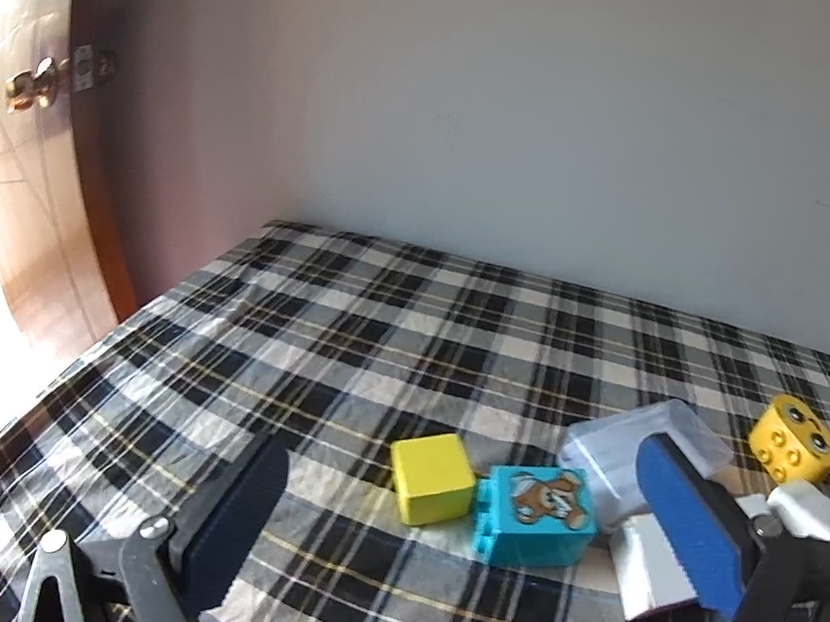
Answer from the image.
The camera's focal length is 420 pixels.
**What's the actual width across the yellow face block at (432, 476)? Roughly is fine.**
~31 mm

